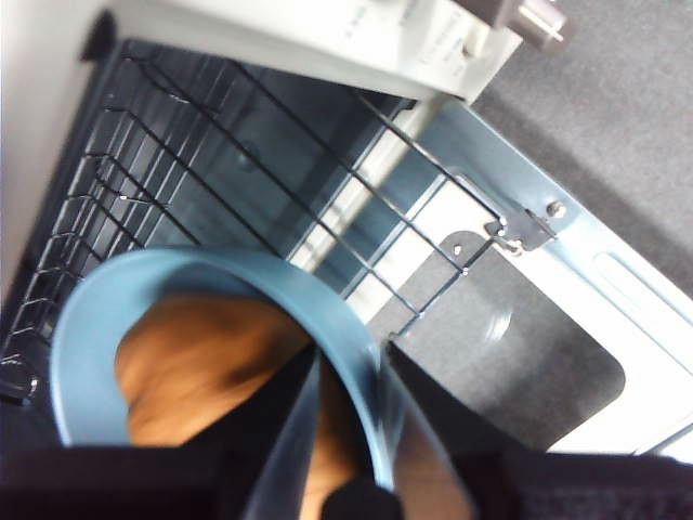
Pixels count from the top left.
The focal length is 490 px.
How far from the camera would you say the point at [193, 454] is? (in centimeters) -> 5.7 cm
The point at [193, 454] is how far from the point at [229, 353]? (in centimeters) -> 9.5 cm
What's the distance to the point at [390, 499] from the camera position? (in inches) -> 2.9 in
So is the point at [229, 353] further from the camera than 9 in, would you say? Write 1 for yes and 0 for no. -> 0
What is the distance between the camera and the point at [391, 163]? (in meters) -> 0.212 m
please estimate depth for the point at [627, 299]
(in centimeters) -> 18.0 cm
